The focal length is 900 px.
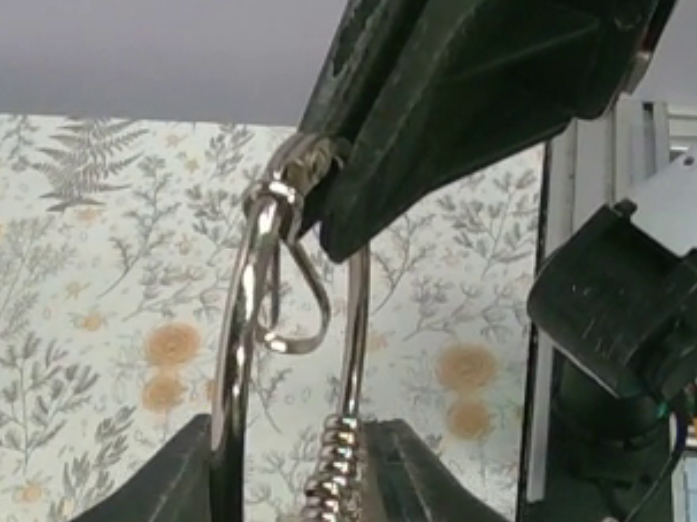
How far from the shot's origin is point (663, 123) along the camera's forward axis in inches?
28.91

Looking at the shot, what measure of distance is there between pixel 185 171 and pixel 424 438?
32.5 centimetres

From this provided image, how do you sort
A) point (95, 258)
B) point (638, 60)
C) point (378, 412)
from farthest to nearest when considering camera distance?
point (95, 258) → point (378, 412) → point (638, 60)

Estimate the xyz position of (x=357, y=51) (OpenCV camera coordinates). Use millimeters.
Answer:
(1, -36, 157)

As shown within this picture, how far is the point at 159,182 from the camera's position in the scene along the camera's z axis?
0.739 m

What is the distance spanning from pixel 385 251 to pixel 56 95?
39.7 centimetres

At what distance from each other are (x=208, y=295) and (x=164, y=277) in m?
0.040

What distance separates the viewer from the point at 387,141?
153mm

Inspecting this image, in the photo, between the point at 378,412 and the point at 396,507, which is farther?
the point at 378,412

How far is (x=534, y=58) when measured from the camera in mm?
192

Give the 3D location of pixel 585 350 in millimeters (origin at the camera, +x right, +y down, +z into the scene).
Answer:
(118, 45, 452)

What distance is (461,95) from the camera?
175 millimetres

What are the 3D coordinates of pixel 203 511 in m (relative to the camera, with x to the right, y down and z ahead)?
(-0.019, 0.033, 0.114)

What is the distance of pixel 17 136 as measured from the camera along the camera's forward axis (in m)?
0.800

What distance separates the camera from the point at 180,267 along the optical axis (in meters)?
0.671

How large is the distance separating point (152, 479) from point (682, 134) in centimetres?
70.1

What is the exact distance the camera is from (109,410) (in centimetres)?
58.5

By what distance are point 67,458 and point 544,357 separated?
31.5cm

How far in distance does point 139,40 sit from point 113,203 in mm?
167

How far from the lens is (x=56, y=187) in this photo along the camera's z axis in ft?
2.451

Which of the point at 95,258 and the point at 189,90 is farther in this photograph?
the point at 189,90

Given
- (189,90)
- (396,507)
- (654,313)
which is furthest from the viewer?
(189,90)

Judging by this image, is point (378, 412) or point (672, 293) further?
point (378, 412)
